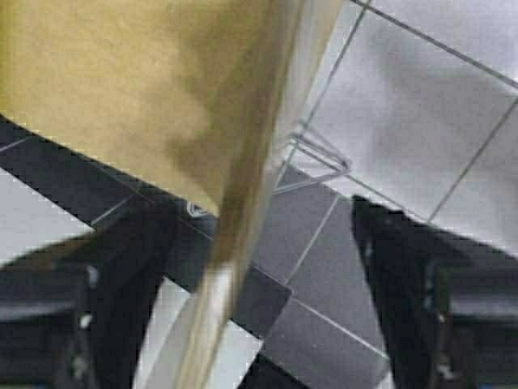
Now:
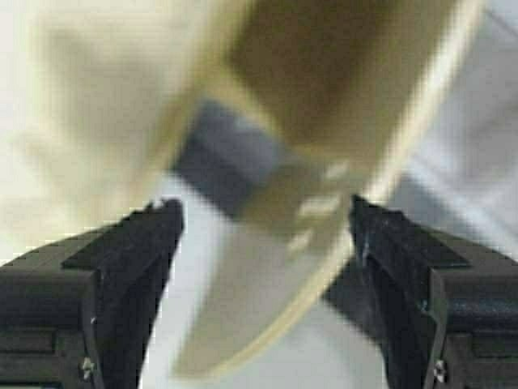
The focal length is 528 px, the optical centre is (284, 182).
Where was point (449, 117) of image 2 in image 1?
[350, 105]
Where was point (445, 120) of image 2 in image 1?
[347, 109]
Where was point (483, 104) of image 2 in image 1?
[379, 85]
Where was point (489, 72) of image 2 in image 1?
[376, 49]
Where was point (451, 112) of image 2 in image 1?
[350, 99]
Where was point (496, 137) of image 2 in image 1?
[401, 117]
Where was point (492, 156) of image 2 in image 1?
[402, 139]
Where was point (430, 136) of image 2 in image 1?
[335, 129]
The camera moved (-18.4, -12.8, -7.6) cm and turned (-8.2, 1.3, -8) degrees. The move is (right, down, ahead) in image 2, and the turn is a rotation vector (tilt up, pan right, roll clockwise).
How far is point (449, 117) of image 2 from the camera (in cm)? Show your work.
Same point in image 1: (350, 105)
Lens distortion: small
With the camera's turn undone = (350, 105) rotated by (8.2, -1.3, 8) degrees = (355, 36)
Disparity in x = 355 - 449 = -94 px
Pixels from centre = 355 - 284 = 71 px
Depth = (focal length * move right - pixels from centre * move ahead) / disparity = (528 * (-18.4) - 71 * (-7.6)) / (-94) = (-9715.2 - (-539.6)) / (-94) = -9175.6 / (-94) = 97.6 cm
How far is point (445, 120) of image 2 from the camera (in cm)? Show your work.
Same point in image 1: (347, 109)
Lens distortion: small
With the camera's turn undone = (347, 109) rotated by (8.2, -1.3, 8) degrees = (352, 39)
Disparity in x = 352 - 445 = -93 px
Pixels from centre = 352 - 284 = 68 px
Depth = (focal length * move right - pixels from centre * move ahead) / disparity = (528 * (-18.4) - 68 * (-7.6)) / (-93) = (-9715.2 - (-516.8)) / (-93) = -9198.4 / (-93) = 98.9 cm
